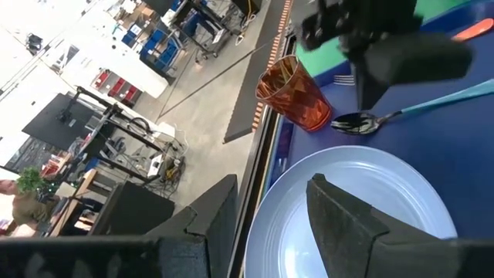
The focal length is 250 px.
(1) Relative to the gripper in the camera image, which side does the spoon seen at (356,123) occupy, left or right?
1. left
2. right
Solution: 2
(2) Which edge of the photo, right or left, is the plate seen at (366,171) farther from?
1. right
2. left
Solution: 2
